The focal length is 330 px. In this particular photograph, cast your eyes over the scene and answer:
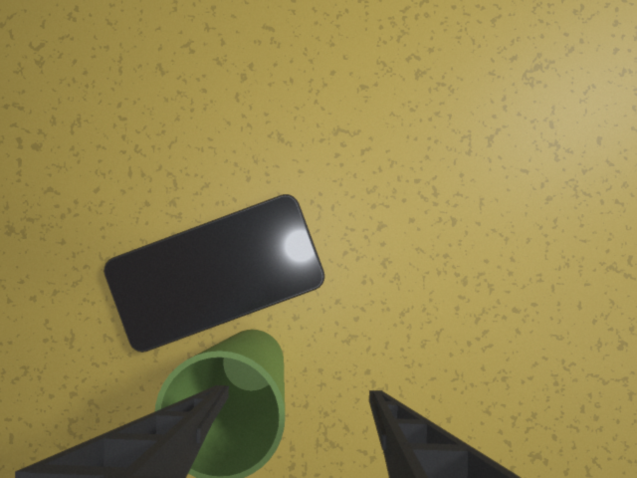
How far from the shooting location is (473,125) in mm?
238

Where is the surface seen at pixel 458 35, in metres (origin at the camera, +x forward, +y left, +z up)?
(0.238, -0.101, 0.147)

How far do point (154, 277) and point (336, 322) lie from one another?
13.4cm

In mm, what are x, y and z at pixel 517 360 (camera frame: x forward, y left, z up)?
(238, -143, -88)

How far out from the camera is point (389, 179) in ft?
0.785

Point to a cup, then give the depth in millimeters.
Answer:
[245, 408], 217 millimeters

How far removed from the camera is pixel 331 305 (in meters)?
0.240

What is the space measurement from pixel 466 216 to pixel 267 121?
0.160 meters

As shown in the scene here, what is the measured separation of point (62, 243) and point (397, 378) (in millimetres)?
265

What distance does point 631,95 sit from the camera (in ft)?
0.776

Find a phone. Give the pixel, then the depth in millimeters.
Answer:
(214, 273), 233 millimeters

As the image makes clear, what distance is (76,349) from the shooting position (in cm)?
24.3

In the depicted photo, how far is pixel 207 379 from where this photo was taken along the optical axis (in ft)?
0.700

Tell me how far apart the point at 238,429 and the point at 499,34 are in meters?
0.319

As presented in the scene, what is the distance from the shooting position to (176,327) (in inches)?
9.19

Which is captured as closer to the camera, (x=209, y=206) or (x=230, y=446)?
(x=230, y=446)

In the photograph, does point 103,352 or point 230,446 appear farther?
point 103,352

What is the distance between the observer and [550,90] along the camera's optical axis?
23.7cm

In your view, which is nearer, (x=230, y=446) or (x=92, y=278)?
(x=230, y=446)
